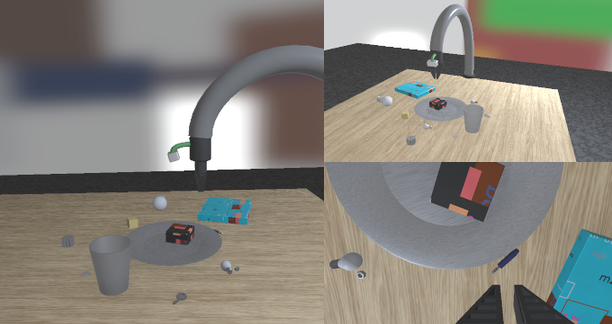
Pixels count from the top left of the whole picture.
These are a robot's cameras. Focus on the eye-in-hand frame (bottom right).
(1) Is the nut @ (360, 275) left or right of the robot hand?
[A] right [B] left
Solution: [B] left
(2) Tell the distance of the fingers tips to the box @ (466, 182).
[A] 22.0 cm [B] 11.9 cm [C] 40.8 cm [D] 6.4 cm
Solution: [B] 11.9 cm
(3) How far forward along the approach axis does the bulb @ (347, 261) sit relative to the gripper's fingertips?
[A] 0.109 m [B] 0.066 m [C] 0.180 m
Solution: [A] 0.109 m
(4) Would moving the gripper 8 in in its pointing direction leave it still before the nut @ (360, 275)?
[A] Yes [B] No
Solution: [B] No
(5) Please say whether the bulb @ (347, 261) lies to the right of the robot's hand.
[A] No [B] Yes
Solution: [A] No
